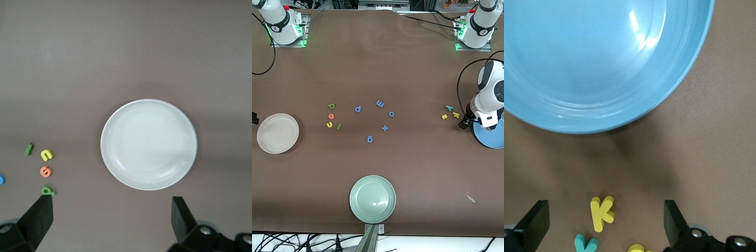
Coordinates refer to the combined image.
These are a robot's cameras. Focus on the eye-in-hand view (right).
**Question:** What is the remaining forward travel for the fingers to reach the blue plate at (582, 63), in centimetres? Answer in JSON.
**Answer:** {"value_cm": 1.8}

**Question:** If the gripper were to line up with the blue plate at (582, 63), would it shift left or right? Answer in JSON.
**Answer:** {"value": "left"}

